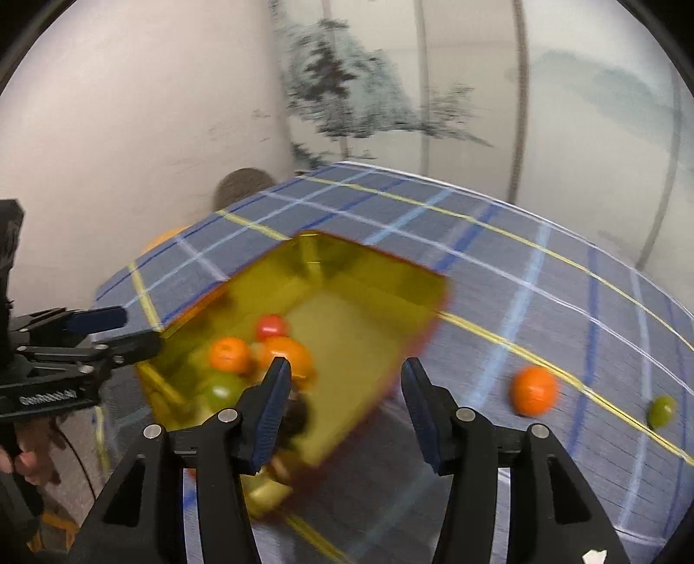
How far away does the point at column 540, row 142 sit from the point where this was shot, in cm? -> 51 cm
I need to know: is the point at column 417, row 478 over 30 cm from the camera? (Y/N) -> N
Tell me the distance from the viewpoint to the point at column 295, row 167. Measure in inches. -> 68 in
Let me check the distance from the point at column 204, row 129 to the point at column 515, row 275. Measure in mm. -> 1696 mm
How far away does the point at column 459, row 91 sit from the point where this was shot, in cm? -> 67 cm
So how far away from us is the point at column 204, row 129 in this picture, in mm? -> 1208 mm
